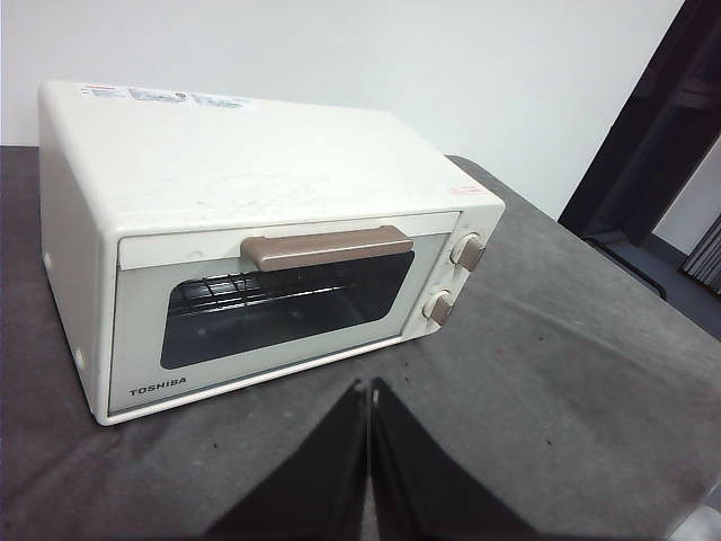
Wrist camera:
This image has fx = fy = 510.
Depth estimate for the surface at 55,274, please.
434 mm
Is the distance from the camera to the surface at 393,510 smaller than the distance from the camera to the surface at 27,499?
yes
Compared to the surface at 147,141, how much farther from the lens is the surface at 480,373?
236 mm
